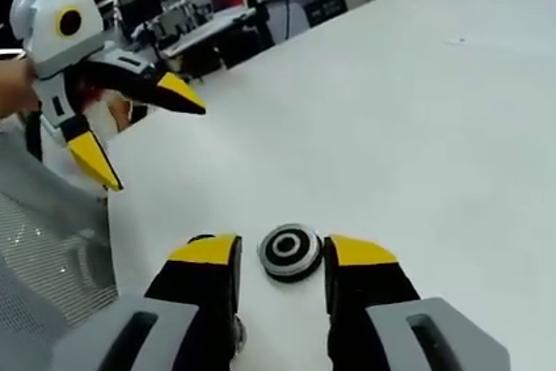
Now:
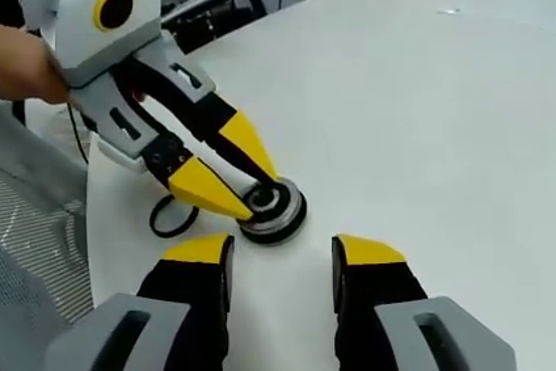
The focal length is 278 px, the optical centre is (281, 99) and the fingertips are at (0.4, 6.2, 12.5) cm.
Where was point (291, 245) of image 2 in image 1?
[310, 285]
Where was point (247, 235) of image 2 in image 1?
[268, 272]
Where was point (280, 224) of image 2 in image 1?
[300, 267]
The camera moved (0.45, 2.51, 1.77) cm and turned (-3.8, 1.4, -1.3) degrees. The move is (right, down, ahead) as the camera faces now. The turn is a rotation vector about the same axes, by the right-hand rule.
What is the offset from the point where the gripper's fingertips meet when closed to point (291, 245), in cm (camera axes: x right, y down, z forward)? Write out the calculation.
In image 1: (310, 285)
Lens distortion: too large to triangulate
Depth by eye ≈ 14.3 cm
Right of the camera ≈ 0.6 cm
Down from the camera ≈ 8.4 cm
From the fingertips = (right, down, depth) - fingertips = (0.6, 8.4, 14.3) - (0.4, 6.2, 12.5) = (0.2, 2.2, 1.8) cm
Would closing now pinch that exact spot? no
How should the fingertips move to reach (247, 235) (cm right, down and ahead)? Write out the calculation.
In image 1: (268, 272)
Lens distortion: too large to triangulate
Depth by eye ≈ 14.9 cm
Right of the camera ≈ -2.0 cm
Down from the camera ≈ 8.0 cm
From the fingertips = (right, down, depth) - fingertips = (-2.0, 8.0, 14.9) - (0.4, 6.2, 12.5) = (-2.4, 1.8, 2.4) cm
Would closing now pinch that exact spot? no
